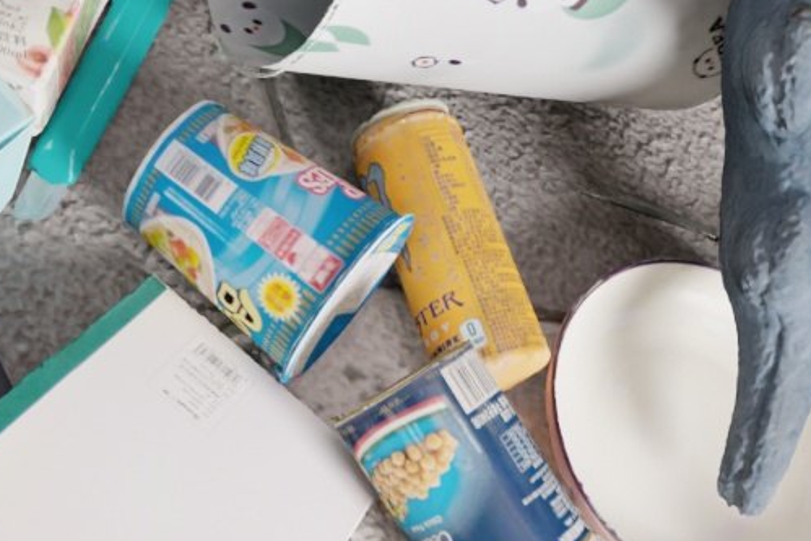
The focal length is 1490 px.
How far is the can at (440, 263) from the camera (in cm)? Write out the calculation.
Opposite edges: (392, 106), (506, 391)
Physical size ≈ 15.5 cm
Size in the image = √((506 - 392)² + (391 - 106)²) = 307 px
Depth = focal length · physical size / size in the image = 1490 · 15.5 / 307 = 75.2 cm
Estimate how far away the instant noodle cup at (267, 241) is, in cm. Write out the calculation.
Opposite edges: (150, 149), (361, 309)
Physical size ≈ 12.3 cm
Size in the image = √((361 - 150)² + (309 - 149)²) = 265 px
Depth = focal length · physical size / size in the image = 1490 · 12.3 / 265 = 69.2 cm
